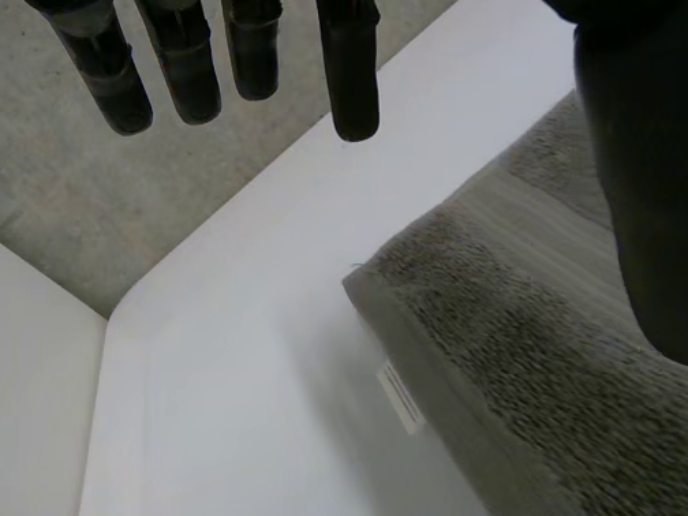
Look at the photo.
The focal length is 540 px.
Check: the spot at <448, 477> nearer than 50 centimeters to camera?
Yes
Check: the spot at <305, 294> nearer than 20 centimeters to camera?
No
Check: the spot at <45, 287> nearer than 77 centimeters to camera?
Yes
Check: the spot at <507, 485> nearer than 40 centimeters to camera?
Yes
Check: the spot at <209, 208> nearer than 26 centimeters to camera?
No
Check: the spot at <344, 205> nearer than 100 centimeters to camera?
Yes
